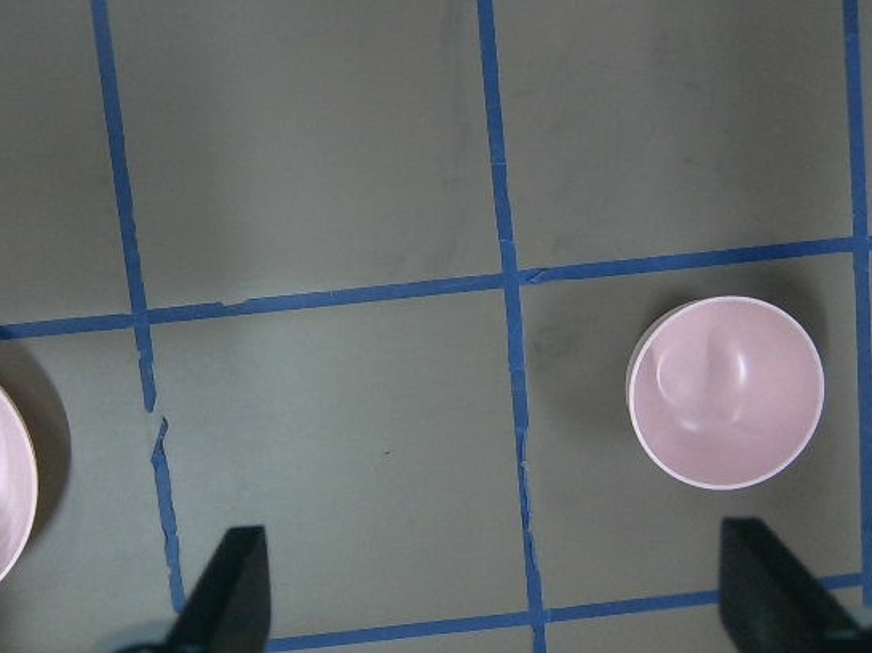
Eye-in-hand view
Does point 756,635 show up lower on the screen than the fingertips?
Yes.

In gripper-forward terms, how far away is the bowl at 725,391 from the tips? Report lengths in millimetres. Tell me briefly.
Still 339mm.

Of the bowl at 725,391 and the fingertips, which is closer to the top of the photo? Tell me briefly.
The bowl at 725,391 is nearer the top of the photo than the fingertips.

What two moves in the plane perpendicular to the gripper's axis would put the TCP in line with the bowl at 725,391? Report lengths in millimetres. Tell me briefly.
You'd move 182mm right and 58mm down.

